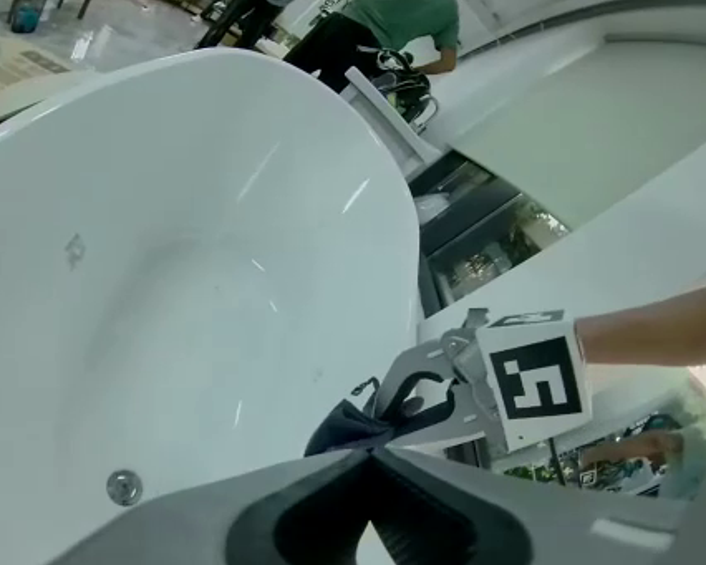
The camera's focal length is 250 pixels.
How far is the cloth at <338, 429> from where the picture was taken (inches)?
The camera is separated from the cloth at <338, 429> by 7.9 inches.

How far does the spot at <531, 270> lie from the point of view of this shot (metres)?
In camera coordinates, the spot at <531, 270> has a depth of 0.381 metres.

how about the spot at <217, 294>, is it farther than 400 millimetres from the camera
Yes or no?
Yes

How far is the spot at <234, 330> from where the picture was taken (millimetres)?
The camera is separated from the spot at <234, 330> by 650 millimetres.

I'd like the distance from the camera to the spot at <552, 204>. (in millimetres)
Seen from the camera, the spot at <552, 204> lies at a depth of 606 millimetres.

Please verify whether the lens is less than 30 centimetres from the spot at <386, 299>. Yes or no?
No

